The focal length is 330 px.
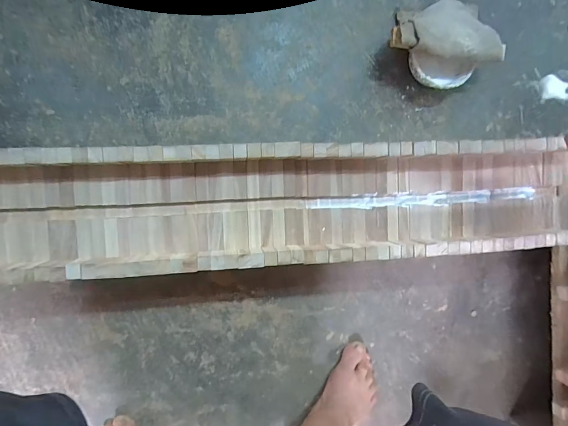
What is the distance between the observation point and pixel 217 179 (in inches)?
17.83

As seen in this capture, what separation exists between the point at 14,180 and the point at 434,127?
0.671m

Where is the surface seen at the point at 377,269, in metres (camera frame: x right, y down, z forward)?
(0.169, 0.103, 0.623)

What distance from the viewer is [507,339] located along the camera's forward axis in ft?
2.252

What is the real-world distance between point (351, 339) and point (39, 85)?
2.218ft

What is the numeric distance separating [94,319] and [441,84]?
27.84 inches

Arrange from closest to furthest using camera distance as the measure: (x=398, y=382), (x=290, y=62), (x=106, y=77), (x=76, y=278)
(x=76, y=278) → (x=106, y=77) → (x=290, y=62) → (x=398, y=382)

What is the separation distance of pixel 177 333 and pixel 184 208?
0.803 ft

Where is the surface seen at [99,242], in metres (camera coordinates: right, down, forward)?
(-0.248, 0.040, 0.430)

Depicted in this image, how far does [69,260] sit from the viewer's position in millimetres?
421

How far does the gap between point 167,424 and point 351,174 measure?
0.529 meters

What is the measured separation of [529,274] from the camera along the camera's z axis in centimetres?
69.0

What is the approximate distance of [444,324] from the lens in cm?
66.3

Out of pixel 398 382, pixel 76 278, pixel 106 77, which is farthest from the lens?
pixel 398 382

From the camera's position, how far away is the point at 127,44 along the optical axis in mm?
516

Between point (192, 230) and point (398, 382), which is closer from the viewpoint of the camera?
point (192, 230)

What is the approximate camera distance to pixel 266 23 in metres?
0.557

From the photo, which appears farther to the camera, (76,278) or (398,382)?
(398,382)

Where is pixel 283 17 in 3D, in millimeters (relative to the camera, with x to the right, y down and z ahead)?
(-3, -329, 558)

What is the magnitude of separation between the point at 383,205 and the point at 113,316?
1.561 ft

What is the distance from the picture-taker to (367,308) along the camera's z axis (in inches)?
24.72

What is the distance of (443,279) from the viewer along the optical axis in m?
0.661

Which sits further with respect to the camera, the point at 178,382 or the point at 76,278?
the point at 178,382
